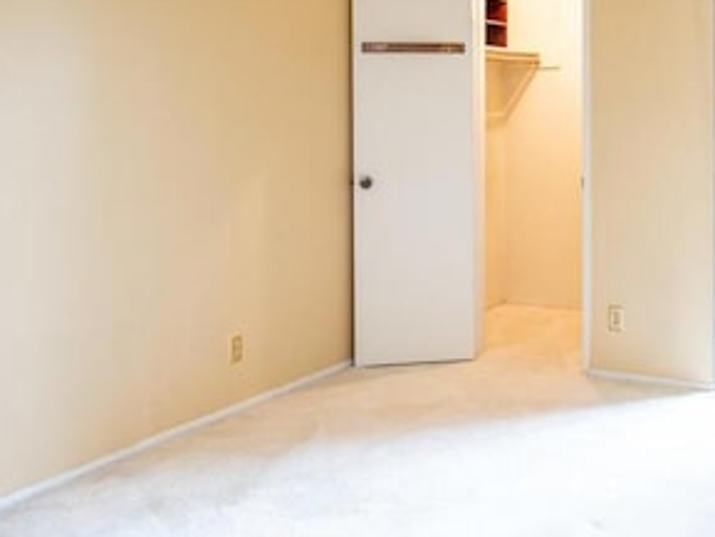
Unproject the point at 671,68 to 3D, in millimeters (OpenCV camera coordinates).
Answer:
(1496, -958, 4686)

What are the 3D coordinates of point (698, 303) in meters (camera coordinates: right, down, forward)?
(1.63, 0.17, 4.73)

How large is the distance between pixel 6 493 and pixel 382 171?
8.03 feet

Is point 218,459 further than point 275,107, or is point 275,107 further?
point 275,107

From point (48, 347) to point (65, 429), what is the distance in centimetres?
31

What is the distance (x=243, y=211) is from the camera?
4.68 meters

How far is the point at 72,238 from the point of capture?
12.7ft

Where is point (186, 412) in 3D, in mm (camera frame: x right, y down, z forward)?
(-694, 593, 4413)

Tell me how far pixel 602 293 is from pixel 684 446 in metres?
1.27

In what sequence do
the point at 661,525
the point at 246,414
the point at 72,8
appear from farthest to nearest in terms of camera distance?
the point at 246,414 > the point at 72,8 > the point at 661,525

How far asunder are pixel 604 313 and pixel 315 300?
1456mm

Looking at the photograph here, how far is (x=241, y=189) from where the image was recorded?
15.3 feet

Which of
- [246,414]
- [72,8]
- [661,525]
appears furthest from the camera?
[246,414]

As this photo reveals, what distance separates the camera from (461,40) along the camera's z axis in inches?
206

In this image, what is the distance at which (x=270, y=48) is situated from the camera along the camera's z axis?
15.6 ft

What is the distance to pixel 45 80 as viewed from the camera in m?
3.71

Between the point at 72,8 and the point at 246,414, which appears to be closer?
the point at 72,8

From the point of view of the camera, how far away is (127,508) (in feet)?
11.8

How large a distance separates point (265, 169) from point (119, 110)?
0.92m

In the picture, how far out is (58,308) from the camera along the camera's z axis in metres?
3.83

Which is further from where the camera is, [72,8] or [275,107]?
[275,107]

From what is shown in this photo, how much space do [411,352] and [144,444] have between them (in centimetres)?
166

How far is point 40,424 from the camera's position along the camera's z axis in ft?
12.4
